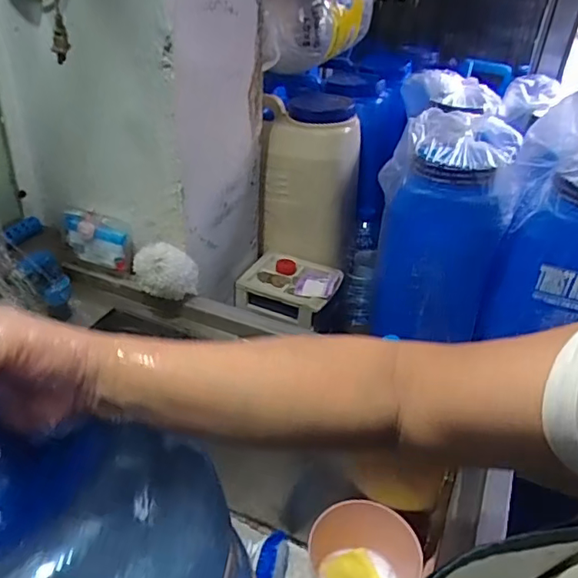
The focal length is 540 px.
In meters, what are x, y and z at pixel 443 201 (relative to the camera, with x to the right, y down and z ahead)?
(0.216, -0.122, 0.760)

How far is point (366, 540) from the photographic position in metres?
0.861

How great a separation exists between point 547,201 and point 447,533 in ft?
1.528

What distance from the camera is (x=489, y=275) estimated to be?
31.30 inches

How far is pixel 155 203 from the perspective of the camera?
0.739 metres

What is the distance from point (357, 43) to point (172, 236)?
0.842 meters

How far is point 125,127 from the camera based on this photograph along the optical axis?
68.7 cm

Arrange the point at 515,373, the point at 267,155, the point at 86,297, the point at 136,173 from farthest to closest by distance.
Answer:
the point at 267,155, the point at 86,297, the point at 136,173, the point at 515,373

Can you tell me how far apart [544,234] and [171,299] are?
52.9 cm

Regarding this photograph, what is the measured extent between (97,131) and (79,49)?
3.97 inches

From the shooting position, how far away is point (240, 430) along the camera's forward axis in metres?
0.353

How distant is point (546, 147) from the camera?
2.638ft

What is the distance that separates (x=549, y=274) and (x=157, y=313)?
56.0 centimetres

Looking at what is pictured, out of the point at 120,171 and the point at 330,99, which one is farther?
the point at 330,99

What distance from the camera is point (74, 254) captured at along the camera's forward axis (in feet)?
2.684

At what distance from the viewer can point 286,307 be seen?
94.1cm

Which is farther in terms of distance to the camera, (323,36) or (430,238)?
(323,36)

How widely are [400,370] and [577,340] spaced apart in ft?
0.360

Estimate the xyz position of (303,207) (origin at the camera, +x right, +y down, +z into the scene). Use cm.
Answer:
(2.6, -14.9, 98.8)

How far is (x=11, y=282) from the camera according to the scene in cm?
63.9

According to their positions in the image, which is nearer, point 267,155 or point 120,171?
point 120,171

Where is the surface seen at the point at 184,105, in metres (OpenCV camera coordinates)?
(-0.133, -0.234, 0.691)

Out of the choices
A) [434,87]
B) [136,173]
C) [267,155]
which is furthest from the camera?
[434,87]
